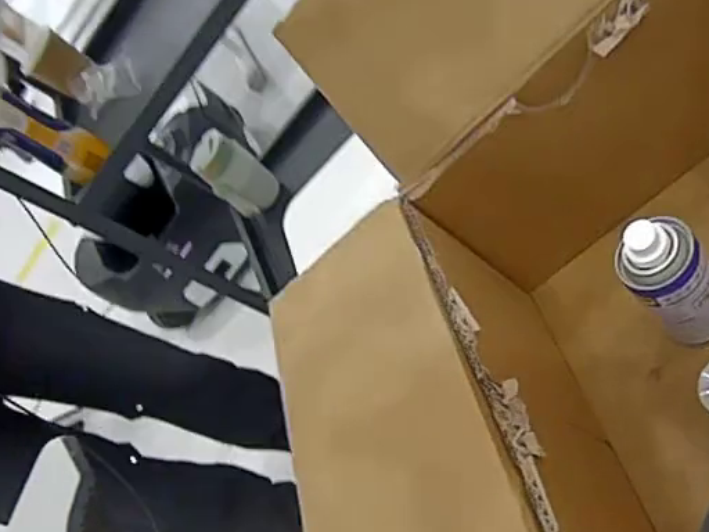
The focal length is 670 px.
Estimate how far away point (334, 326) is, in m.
0.409
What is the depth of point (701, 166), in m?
0.471
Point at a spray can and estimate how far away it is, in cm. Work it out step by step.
Location: (669, 284)
Edge pixels: (648, 305), (705, 251)
Size in the image = sqrt((705 - 648)**2 + (305 - 251)**2) = 79 px
Physical size ~ 4.3 cm
Depth = focal length * physical size / size in the image = 670 * 4.3 / 79 = 36.5 cm
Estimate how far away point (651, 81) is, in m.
0.412
